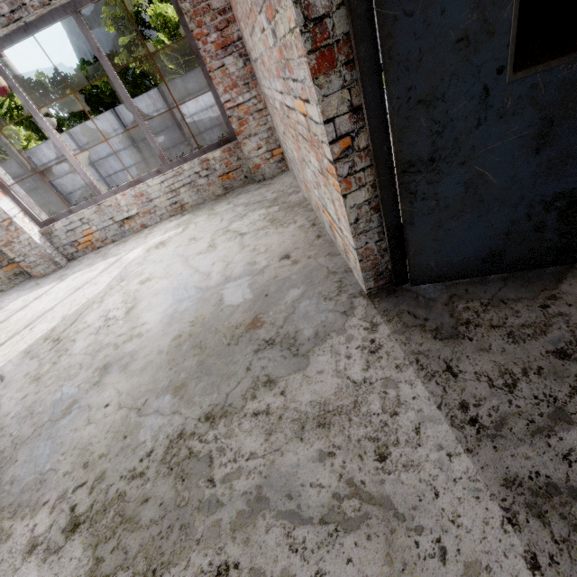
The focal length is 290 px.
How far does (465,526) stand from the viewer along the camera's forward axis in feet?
3.45

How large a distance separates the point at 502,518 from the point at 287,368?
118 centimetres

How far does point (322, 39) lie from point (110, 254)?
4.96 m

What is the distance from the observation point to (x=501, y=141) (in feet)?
4.42

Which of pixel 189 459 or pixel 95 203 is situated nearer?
pixel 189 459

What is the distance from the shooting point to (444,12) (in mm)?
1100

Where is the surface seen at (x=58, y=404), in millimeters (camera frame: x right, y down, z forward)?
(-1929, 970, 2416)

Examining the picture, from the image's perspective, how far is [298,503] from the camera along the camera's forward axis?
129 centimetres

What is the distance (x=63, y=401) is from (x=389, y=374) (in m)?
2.62

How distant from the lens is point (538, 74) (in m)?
1.17

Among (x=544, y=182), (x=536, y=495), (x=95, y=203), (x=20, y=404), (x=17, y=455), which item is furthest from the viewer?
(x=95, y=203)

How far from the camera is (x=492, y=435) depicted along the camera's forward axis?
1.22 m

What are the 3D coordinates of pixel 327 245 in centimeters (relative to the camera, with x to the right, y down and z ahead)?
(38, -41, 277)

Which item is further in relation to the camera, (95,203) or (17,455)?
(95,203)

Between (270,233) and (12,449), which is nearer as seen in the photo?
(12,449)

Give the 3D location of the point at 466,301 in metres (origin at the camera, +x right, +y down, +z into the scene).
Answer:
(1.09, 0.08, 1.76)

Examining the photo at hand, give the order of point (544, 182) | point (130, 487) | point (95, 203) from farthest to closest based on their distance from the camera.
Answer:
point (95, 203) > point (130, 487) > point (544, 182)

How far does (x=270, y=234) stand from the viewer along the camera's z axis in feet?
11.0

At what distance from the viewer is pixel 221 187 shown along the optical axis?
516cm

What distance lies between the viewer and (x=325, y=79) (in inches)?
50.9

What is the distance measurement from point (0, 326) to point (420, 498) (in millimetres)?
5689

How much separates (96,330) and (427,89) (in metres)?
3.55

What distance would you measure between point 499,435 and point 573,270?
1.13 metres
